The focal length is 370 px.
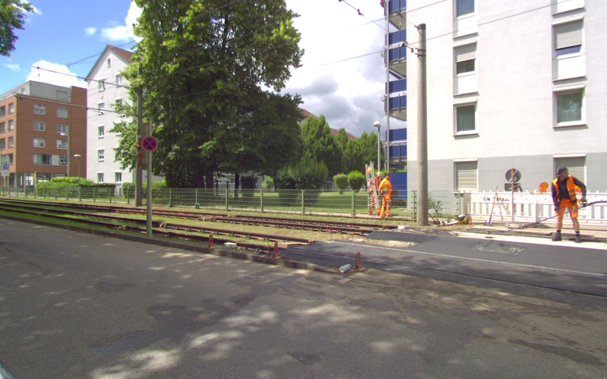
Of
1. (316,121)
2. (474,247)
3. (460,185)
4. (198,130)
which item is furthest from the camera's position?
(316,121)

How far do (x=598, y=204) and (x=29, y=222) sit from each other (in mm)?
18470

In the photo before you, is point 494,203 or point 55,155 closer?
point 494,203

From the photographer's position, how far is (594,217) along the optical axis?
1084 cm

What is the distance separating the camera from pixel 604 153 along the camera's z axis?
15.1 meters

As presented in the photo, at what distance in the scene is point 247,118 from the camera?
2325 cm

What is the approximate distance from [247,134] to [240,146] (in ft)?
10.6

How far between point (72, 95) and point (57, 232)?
6766cm

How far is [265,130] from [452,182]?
40.9ft

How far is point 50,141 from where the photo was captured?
63348 millimetres

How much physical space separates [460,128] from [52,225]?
17967 mm

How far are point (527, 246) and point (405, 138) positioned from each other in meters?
13.6

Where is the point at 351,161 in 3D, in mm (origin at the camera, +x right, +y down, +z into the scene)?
(8776, -4968, 68765)

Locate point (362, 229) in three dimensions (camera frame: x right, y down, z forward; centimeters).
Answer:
(178, 117, 1142)

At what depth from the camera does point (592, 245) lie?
8305 millimetres

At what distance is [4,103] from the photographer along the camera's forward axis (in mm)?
63077

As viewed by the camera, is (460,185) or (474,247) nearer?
(474,247)

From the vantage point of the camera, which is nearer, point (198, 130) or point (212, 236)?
point (212, 236)

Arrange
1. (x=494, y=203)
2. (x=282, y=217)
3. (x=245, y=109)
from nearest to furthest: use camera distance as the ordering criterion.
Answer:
(x=494, y=203)
(x=282, y=217)
(x=245, y=109)

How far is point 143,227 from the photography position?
12.0 m

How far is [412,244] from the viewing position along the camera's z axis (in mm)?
9464

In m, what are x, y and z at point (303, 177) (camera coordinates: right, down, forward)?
(0.00, -0.64, 20.70)

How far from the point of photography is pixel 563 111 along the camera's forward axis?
16259 millimetres
